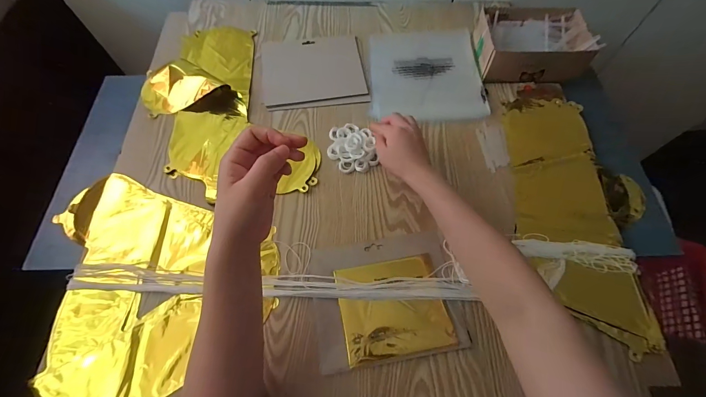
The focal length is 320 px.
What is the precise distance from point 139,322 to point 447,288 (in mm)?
418

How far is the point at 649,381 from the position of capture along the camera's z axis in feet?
1.326

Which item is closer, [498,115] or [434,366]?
[434,366]

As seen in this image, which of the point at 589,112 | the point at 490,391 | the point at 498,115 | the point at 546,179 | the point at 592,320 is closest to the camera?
the point at 490,391

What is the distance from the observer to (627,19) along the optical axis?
0.769m

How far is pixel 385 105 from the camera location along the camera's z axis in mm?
596

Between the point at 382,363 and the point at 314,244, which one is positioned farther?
the point at 314,244

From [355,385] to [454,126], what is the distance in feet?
1.448

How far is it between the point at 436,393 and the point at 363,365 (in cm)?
9.5

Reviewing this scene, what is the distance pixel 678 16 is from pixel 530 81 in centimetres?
45.6

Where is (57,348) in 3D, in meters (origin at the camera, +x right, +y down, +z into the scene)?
(-0.386, 0.197, 0.419)

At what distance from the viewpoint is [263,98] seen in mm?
608

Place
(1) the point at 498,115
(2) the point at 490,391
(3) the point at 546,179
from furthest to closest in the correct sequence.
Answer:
(1) the point at 498,115 > (3) the point at 546,179 > (2) the point at 490,391

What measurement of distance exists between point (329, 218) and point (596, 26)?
0.820 meters

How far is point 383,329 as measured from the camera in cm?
42.4

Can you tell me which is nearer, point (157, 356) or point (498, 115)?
point (157, 356)

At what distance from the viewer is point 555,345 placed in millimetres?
299

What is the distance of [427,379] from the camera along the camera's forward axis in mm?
403

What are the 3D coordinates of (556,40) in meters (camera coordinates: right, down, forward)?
(0.390, -0.304, 0.615)

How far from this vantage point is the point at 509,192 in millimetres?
510

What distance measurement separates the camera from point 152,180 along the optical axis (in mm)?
532

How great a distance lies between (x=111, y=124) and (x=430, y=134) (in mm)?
607

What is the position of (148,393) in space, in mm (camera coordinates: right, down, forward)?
(-253, 241, 397)
